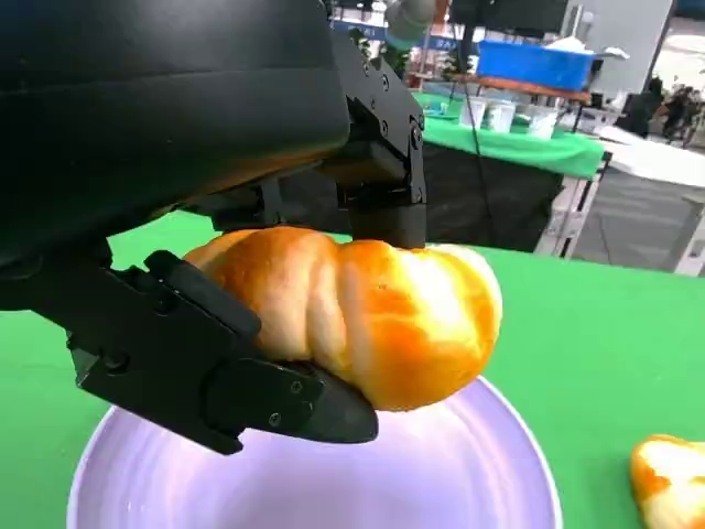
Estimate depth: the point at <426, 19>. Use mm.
Close to 1365 millimetres.

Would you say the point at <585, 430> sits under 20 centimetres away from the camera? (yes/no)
No

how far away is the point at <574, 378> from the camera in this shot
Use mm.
About 301 millimetres from the camera.

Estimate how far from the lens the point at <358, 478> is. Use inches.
Estimated at 8.1 inches.

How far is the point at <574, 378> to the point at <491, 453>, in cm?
They're about 12.5 centimetres apart.

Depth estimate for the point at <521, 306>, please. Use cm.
Around 38.9 centimetres.

